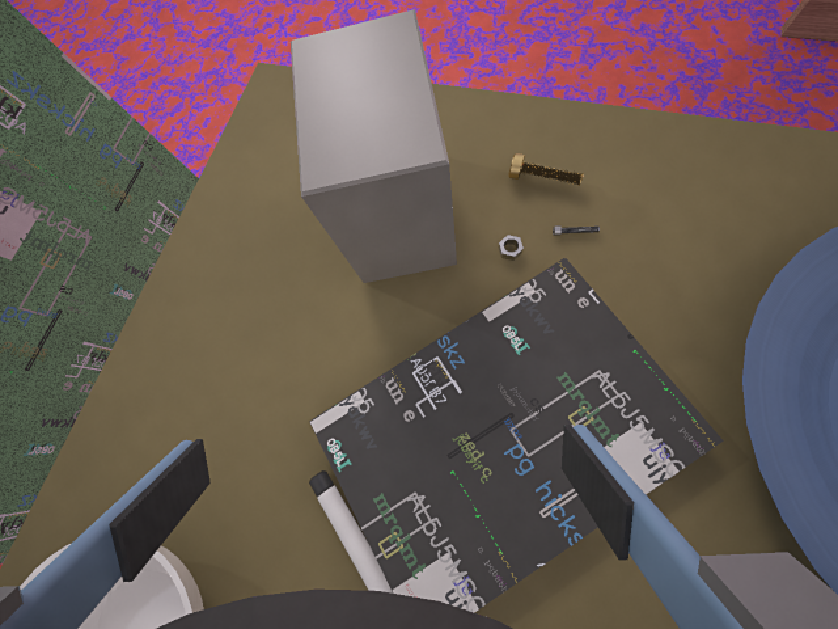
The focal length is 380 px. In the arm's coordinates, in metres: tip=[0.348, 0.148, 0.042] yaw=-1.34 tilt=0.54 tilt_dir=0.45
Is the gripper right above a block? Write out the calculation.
Block: pixel (373, 147)
Going straight down, the gripper lands at: (421, 443)
Offset right in the picture: about -0.005 m
Offset up in the picture: about 0.115 m
Picture right, in the arm's axes = (cos(yaw), sin(yaw)) = (cos(-1.34), sin(-1.34)) = (0.229, -0.973)
Picture up, in the arm's axes = (-sin(yaw), cos(yaw)) = (0.973, 0.229)
Move = offset right * picture right + offset up * picture up = -0.005 * (0.229, -0.973) + 0.115 * (0.973, 0.229) = (0.111, 0.031) m
New position = tip + move = (0.348, 0.148) + (0.111, 0.031) = (0.459, 0.179) m
Length of the move = sqrt(0.111^2 + 0.031^2) = 0.115 m
Lined up (within 0.02 m)? 0.115 >= 0.02, so no
